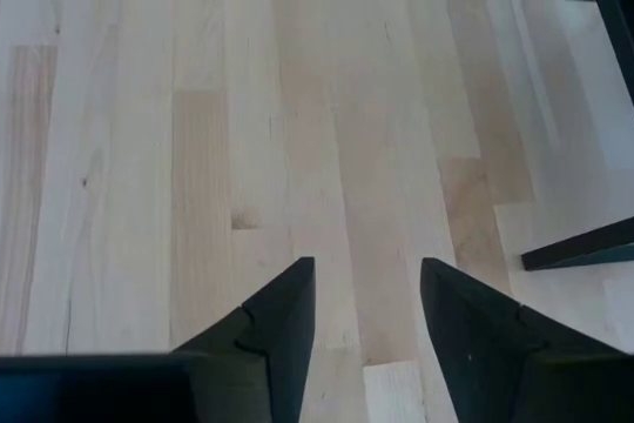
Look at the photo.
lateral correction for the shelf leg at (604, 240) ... Right.
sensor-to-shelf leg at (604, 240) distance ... 25.6 centimetres.
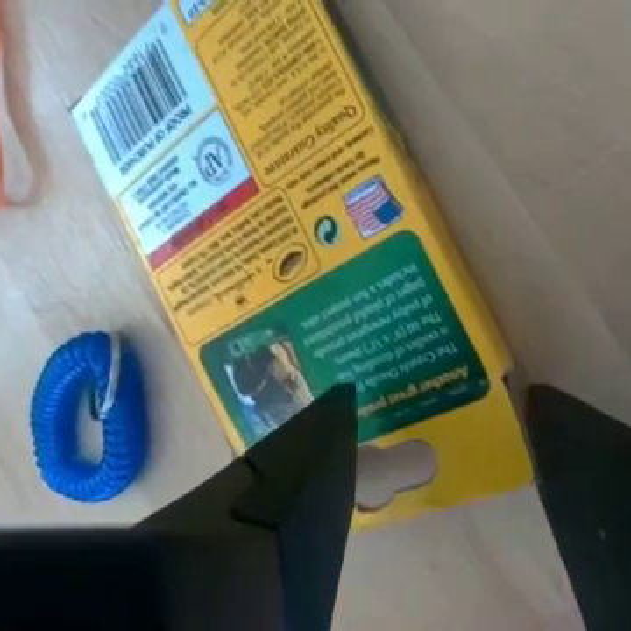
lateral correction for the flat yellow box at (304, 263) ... Left.
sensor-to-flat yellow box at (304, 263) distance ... 10.7 centimetres.
